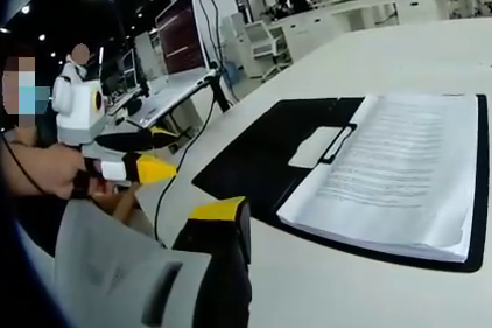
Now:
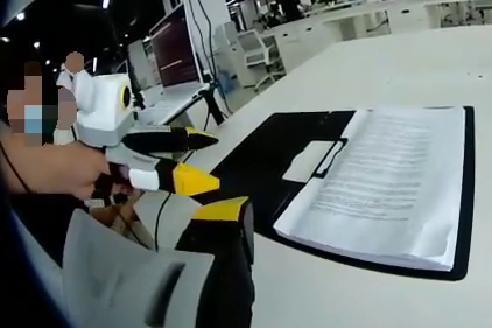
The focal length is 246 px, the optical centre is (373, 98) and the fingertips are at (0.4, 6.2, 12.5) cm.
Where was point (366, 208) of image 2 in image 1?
[376, 195]
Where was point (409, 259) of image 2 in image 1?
[422, 249]
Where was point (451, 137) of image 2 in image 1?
[465, 123]
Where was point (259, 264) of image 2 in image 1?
[260, 257]
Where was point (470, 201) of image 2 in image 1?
[485, 189]
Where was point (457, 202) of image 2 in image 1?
[472, 189]
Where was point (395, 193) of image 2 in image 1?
[408, 179]
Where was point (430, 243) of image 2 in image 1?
[445, 231]
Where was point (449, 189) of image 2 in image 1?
[464, 176]
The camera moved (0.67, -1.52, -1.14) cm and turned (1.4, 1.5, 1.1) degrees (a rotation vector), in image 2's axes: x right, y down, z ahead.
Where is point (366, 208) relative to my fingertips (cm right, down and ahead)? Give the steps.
Same point in image 1: (376, 195)
Lens distortion: small
Without the rotation = (376, 195) rotated by (-1.4, -1.5, -1.1) degrees = (371, 202)
Disparity in y = 202 - 208 = -6 px, too small to triangulate
Depth by eye ≈ 27.1 cm
Right of the camera ≈ -0.8 cm
Down from the camera ≈ 13.0 cm
Offset = (right, down, depth) - fingertips = (-0.8, 13.0, 27.1) - (0.4, 6.2, 12.5) = (-1.2, 6.8, 14.6) cm
Between the fingers? no
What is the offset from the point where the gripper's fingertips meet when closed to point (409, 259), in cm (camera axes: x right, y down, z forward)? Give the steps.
Same point in image 1: (422, 249)
Lens distortion: too large to triangulate
Depth by eye ≈ 19.5 cm
Right of the camera ≈ 3.4 cm
Down from the camera ≈ 15.2 cm
Offset = (right, down, depth) - fingertips = (3.4, 15.2, 19.5) - (0.4, 6.2, 12.5) = (3.0, 9.0, 7.0) cm
Between the fingers? no
